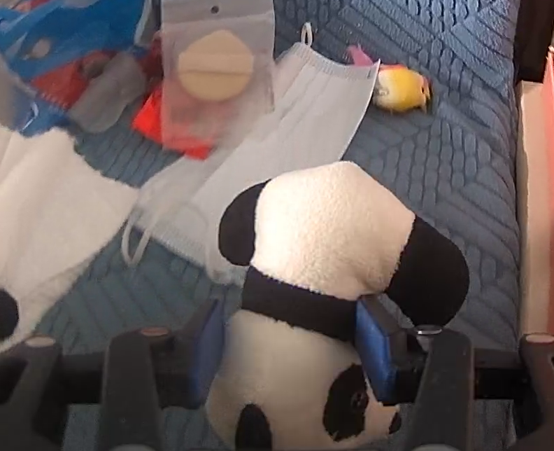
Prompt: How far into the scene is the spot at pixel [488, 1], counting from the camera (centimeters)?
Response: 29.2 centimeters

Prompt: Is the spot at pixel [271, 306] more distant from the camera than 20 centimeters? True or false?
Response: false

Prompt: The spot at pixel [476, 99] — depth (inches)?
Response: 12.4 inches

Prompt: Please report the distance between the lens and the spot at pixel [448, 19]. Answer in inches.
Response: 12.4 inches

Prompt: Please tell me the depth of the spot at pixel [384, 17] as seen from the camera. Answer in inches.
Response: 13.3 inches

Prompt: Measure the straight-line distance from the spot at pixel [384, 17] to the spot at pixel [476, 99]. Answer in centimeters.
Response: 8.7 centimeters

